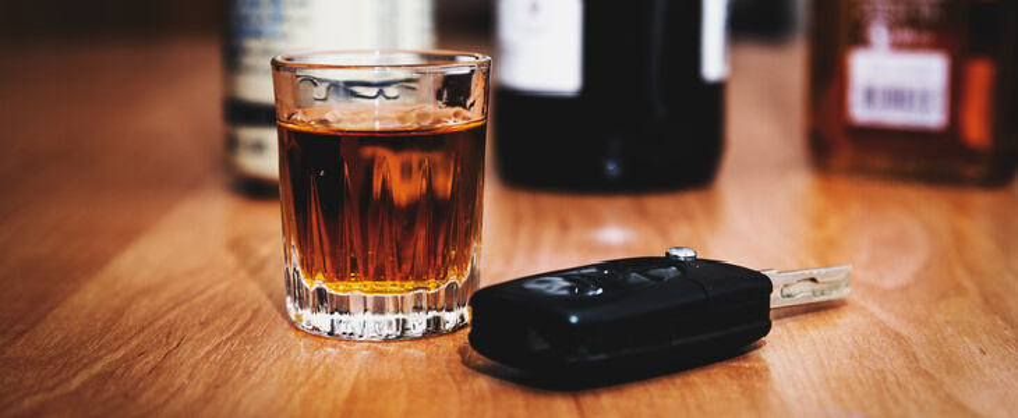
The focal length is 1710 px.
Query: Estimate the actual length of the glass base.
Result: 1.6 in
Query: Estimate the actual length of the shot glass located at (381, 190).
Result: 2.6 in
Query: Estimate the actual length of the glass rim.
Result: 2.0 in
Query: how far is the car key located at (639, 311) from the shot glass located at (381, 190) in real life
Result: 2.8 in
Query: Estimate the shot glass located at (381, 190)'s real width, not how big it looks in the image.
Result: 1.8 in
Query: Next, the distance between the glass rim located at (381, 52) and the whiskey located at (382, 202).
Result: 2.2 in
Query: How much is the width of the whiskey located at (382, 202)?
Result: 1.8 in
